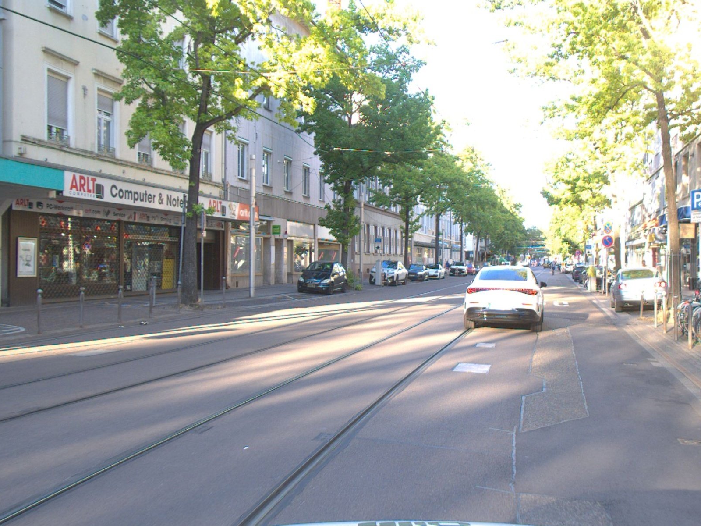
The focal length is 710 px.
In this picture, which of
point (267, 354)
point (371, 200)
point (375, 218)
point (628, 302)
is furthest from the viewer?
point (375, 218)

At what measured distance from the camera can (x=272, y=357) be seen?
11451 millimetres

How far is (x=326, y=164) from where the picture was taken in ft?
135

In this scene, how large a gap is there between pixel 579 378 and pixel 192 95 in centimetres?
1673

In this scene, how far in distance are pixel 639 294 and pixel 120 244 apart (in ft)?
61.4

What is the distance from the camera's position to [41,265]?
2303cm

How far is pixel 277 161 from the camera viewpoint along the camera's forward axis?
42.0 m

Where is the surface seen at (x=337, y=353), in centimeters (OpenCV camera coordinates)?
(-21, 144, 1175)

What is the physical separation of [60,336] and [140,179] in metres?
13.7

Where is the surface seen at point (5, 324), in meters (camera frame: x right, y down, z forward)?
(-8.00, 1.36, 16.74)

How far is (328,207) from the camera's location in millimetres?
43001

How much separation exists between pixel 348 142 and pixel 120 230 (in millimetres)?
13346

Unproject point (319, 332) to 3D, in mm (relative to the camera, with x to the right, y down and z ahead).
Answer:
(-701, 1481, 16021)

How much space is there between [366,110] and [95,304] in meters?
18.6

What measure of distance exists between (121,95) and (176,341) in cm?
1090

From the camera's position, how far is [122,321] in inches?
739

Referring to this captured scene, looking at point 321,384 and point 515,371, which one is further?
point 515,371

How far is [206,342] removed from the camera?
14.1 m

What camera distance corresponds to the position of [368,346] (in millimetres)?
13077

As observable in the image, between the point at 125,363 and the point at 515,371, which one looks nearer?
the point at 515,371

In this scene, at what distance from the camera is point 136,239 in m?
28.0

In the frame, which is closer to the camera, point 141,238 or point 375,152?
point 141,238

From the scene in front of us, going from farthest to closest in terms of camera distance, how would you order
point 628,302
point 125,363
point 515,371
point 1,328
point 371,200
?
point 371,200
point 628,302
point 1,328
point 125,363
point 515,371
